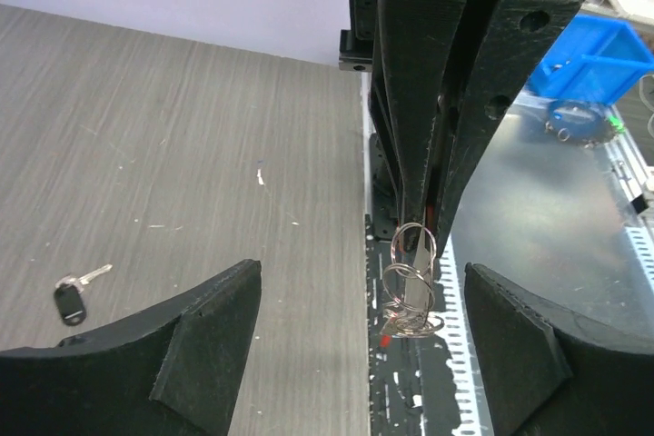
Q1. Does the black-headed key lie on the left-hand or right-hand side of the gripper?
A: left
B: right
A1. A: left

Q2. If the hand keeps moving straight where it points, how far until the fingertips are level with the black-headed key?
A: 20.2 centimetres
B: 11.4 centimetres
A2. B: 11.4 centimetres

